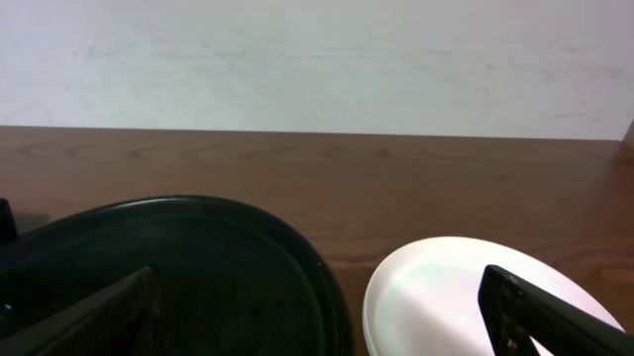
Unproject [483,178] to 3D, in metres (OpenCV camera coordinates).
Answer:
(0.255, 0.003, 0.480)

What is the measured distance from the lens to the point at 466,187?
45.7 centimetres

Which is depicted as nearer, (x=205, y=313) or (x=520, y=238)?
(x=205, y=313)

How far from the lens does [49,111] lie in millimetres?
622

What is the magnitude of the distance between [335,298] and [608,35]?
23.99 inches

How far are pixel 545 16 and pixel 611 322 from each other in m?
0.470

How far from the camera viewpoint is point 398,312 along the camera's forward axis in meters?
0.272

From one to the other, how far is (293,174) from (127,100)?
0.372 meters

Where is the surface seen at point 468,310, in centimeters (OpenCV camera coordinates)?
(13.3, 11.6, 27.6)

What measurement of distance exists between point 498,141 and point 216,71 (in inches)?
20.86

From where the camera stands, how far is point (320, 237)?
0.361 meters

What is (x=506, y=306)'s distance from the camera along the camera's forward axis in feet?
0.269

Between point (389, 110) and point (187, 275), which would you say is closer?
point (187, 275)

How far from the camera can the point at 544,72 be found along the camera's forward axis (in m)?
0.544

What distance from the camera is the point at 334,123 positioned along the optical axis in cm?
60.5

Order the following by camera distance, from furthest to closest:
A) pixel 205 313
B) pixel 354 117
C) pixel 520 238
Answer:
pixel 354 117 > pixel 520 238 > pixel 205 313

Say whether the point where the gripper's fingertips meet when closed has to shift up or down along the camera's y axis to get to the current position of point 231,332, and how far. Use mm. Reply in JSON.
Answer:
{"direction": "down", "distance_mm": 92}

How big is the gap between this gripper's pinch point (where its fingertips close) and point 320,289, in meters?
0.205

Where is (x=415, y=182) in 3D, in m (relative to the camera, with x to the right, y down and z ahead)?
(0.147, 0.008, 0.466)

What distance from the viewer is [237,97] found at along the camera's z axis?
0.587 meters

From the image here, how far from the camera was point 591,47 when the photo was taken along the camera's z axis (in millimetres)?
522

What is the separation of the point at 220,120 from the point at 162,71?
128mm

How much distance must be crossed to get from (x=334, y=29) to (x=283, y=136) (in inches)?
8.03

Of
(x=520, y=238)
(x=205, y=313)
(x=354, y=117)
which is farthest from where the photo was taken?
(x=354, y=117)

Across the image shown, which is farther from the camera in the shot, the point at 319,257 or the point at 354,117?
the point at 354,117

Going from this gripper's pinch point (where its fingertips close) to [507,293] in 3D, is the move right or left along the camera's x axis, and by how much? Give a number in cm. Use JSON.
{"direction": "right", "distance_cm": 5.0}

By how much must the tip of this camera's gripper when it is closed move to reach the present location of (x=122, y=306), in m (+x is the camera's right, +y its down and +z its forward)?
(-0.046, -0.003, -0.017)
